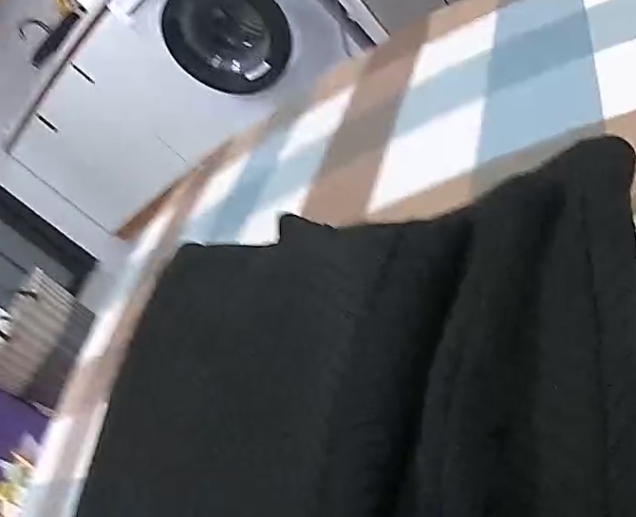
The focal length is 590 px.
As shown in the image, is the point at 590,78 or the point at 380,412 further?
the point at 590,78

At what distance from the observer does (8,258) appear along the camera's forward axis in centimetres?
275.4

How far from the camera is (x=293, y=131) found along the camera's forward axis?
53.9cm

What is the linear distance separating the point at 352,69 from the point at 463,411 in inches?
17.96

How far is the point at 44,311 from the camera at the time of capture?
1.61 m

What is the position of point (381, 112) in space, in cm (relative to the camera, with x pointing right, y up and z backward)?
(4.3, 10.8, -42.0)

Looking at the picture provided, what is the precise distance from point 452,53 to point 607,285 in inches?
11.91

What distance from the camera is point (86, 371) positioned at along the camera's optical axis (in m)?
0.57

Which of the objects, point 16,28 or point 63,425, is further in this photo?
point 16,28

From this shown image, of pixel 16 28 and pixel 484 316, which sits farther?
pixel 16 28

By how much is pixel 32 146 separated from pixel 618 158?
305.9 cm

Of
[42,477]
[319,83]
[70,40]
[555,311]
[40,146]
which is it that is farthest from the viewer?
[40,146]

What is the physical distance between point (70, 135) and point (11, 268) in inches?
28.86

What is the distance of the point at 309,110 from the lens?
547 mm

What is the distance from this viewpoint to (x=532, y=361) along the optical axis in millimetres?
158

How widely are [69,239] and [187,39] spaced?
1.39 metres

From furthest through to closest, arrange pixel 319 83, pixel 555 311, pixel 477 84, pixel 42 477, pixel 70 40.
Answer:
1. pixel 70 40
2. pixel 319 83
3. pixel 42 477
4. pixel 477 84
5. pixel 555 311

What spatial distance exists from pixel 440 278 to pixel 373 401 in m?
0.05

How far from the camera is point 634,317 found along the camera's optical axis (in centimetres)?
14.7

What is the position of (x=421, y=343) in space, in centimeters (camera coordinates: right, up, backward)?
(3.4, -2.8, -18.8)

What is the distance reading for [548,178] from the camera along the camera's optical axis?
0.20 metres

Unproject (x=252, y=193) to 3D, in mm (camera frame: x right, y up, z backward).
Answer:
(-57, 57, -505)

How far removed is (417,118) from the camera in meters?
0.37
